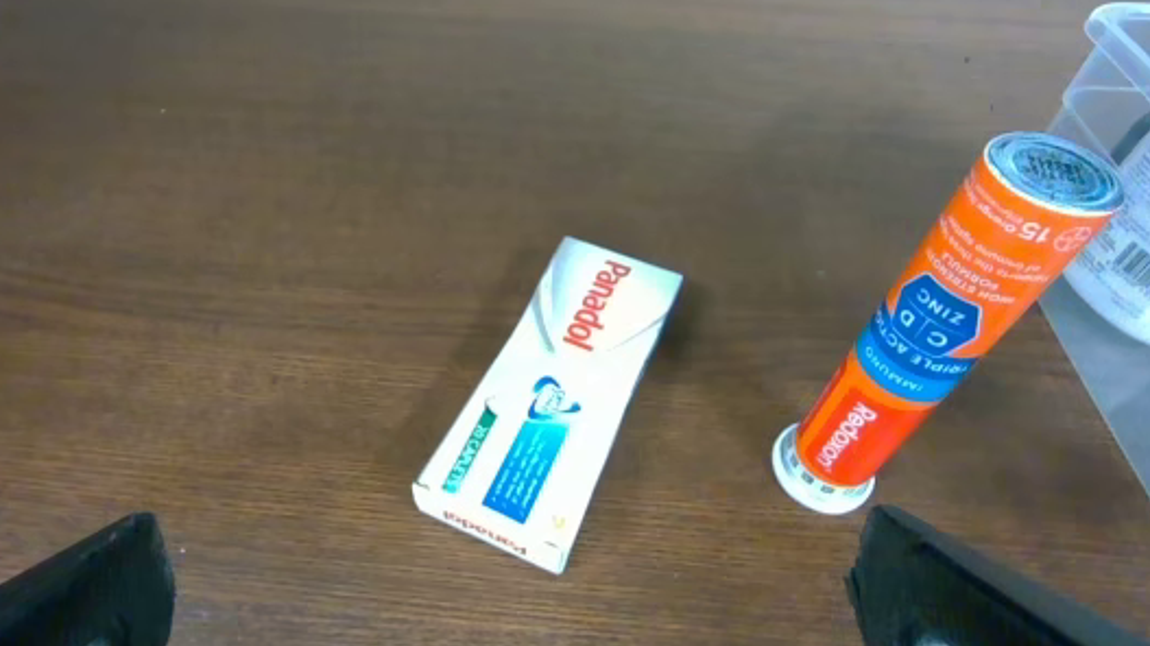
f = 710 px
**Question:** How much jaw opening does the white-and-blue Panadol box require?
**Answer:** 46 millimetres

**Question:** How long would a straight line from the white bottle at (1140, 273) to the white-and-blue Panadol box at (509, 474) be?
**Answer:** 242 millimetres

**Question:** I want the one farther from the camera, the white-and-blue Panadol box or the white bottle.
**Answer:** The white bottle

